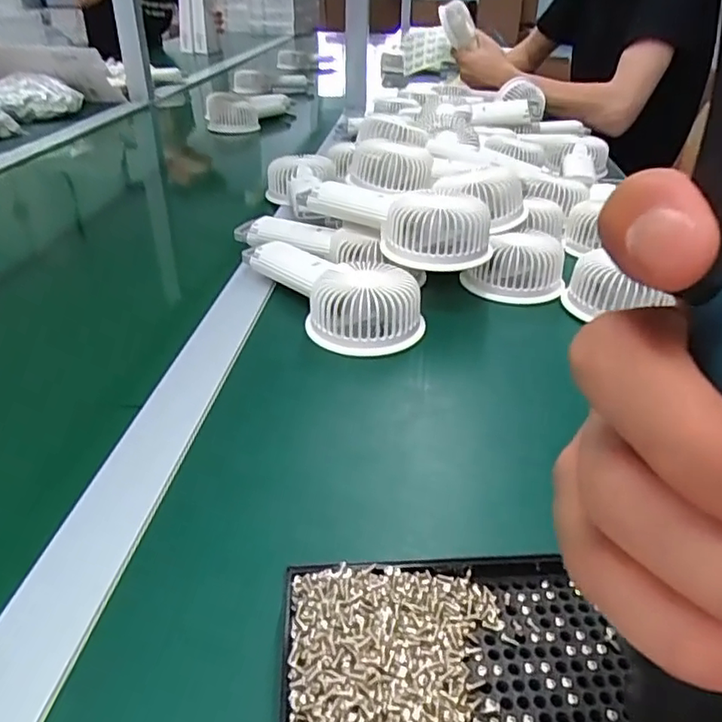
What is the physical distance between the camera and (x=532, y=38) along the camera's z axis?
1328mm

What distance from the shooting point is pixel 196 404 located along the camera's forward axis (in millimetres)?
551

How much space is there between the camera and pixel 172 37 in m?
2.009

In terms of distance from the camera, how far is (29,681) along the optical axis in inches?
20.67

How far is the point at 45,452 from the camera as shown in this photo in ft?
4.137

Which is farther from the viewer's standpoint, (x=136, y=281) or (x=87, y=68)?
(x=136, y=281)

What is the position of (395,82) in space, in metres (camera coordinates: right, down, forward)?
(0.080, -0.652, 1.403)

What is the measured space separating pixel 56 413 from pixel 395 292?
107.7 cm

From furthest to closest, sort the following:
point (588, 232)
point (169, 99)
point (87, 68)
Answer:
point (169, 99) → point (87, 68) → point (588, 232)

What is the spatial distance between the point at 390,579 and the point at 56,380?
1209mm

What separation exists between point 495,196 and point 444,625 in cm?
38.3

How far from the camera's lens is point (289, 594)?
239 mm

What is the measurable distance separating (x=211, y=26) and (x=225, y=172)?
49.5 centimetres

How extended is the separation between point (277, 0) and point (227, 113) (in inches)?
54.44

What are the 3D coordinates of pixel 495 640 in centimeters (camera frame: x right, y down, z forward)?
(5.2, 10.9, 23.3)

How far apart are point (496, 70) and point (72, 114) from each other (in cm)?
77.8

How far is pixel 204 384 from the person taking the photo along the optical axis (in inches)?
21.72

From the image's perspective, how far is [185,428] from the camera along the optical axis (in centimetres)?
55.5

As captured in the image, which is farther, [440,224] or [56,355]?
[56,355]

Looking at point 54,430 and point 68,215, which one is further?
point 54,430

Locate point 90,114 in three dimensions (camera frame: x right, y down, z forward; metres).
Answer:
(-0.475, -0.432, 1.052)

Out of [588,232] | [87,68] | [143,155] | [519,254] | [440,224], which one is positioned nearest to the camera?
[440,224]

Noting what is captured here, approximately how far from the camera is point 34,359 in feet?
4.025
